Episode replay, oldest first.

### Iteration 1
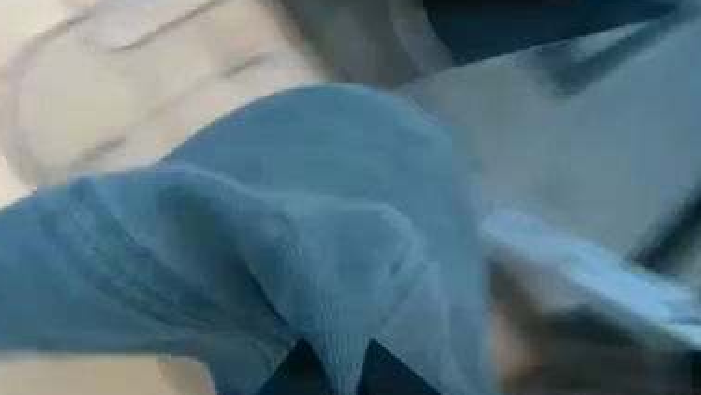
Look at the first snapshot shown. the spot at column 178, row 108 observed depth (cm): 31.1

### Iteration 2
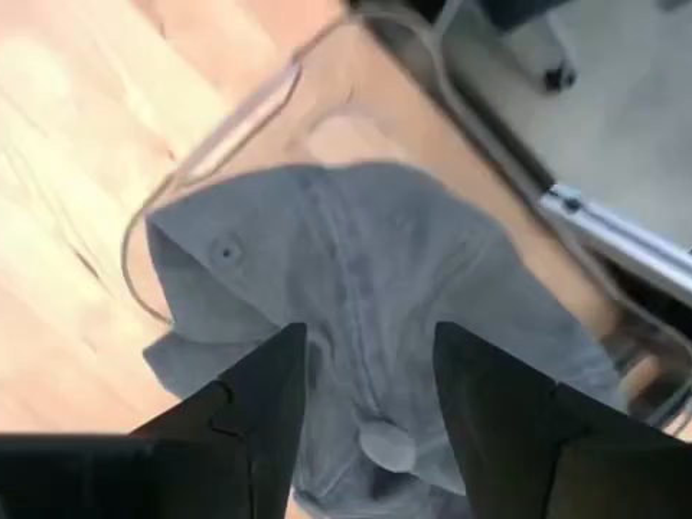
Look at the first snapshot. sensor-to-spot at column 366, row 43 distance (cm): 35.5
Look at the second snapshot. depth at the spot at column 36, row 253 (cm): 28.2
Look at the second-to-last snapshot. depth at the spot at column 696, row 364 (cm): 27.1
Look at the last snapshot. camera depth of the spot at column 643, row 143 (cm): 32.2
